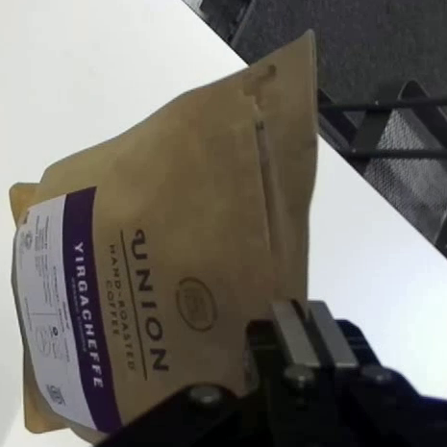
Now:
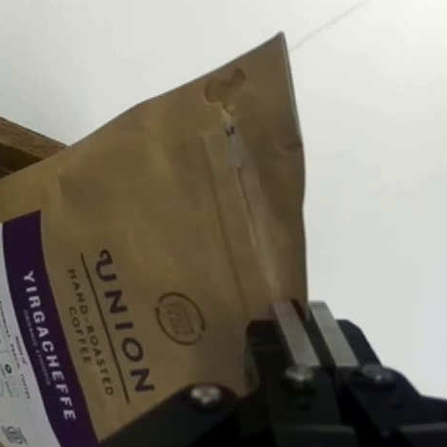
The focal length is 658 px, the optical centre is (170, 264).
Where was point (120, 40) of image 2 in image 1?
out of view
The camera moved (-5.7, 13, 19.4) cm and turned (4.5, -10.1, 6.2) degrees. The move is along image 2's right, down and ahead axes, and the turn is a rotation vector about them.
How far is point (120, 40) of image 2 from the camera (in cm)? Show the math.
In image 1: out of view, so can't triangulate
Depth: about 42.1 cm
